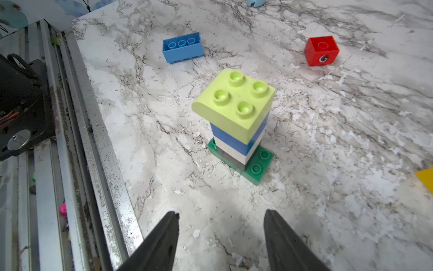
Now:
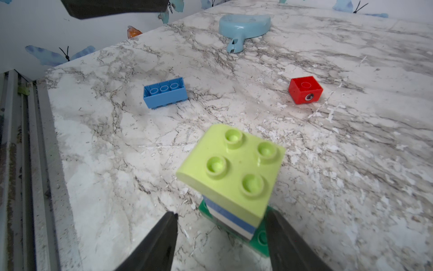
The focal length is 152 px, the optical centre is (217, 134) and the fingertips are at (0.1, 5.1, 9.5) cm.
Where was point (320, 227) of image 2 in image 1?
[306, 170]
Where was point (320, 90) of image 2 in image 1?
[336, 51]
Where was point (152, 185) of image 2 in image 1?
[171, 128]
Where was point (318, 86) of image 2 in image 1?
[335, 47]
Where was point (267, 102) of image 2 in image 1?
[280, 62]
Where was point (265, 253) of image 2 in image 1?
[257, 179]
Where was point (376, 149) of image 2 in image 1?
[378, 113]
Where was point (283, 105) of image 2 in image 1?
[296, 66]
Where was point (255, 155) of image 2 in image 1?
[250, 92]
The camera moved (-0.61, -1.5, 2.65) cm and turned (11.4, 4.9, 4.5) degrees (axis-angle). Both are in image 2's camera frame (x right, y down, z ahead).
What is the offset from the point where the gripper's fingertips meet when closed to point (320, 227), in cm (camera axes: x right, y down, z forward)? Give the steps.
In image 1: (306, 170)
Lens distortion: small, but non-square pixels can throw off triangulation
Depth by eye ≈ 13.1 cm
Right of the camera ≈ 8.9 cm
Down from the camera ≈ 7.5 cm
From the fingertips = (right, down, depth) − fingertips = (8.9, 7.5, 13.1) − (0.1, 5.1, 9.5) = (8.8, 2.4, 3.6) cm
Would closing now pinch that exact spot? no
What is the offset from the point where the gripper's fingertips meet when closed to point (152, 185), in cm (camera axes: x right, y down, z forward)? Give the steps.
In image 1: (171, 128)
Lens distortion: small, but non-square pixels can throw off triangulation
Depth by eye ≈ 16.7 cm
Right of the camera ≈ -7.2 cm
Down from the camera ≈ 5.3 cm
From the fingertips = (right, down, depth) − fingertips = (-7.2, 5.3, 16.7) − (0.1, 5.1, 9.5) = (-7.3, 0.2, 7.2) cm
Would closing now pinch that exact spot? no
